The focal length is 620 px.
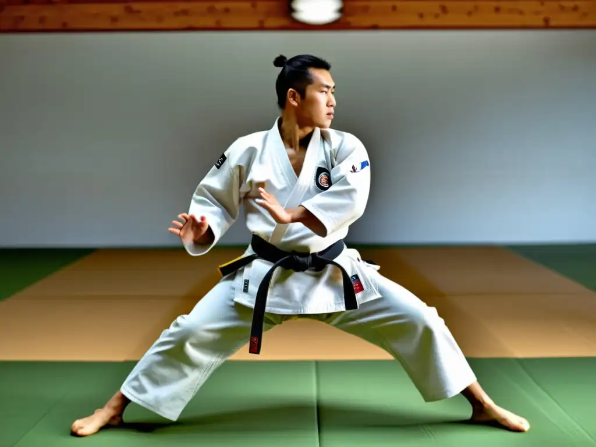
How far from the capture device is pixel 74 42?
5.87 meters

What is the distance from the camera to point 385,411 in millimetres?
2242

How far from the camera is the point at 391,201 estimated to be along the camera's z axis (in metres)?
6.04

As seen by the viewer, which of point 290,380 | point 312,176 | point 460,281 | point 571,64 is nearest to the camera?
point 312,176

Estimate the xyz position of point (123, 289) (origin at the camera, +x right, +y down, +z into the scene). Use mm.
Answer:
(-1200, 455, 4277)

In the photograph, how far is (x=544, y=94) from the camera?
19.5ft

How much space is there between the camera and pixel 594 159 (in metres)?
6.00

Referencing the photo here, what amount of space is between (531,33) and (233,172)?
475cm

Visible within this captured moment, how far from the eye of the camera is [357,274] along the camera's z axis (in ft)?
6.68

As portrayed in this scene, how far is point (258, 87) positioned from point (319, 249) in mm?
4142

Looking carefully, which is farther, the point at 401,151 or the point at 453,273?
the point at 401,151

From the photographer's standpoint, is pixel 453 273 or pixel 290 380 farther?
pixel 453 273

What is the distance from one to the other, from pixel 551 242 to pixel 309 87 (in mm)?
4741

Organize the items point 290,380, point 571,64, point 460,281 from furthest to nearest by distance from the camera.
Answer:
point 571,64, point 460,281, point 290,380

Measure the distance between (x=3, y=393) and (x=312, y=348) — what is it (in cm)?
136

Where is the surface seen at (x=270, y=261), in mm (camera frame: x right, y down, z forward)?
(-90, 125, 2064)

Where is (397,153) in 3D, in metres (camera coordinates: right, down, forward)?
(0.96, -0.67, 6.00)

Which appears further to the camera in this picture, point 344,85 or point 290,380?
point 344,85

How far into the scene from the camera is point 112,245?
241 inches

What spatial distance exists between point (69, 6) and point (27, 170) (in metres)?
1.61

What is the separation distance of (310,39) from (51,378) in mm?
4192

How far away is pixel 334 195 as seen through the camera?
194 centimetres

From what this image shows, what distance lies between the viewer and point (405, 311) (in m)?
1.98
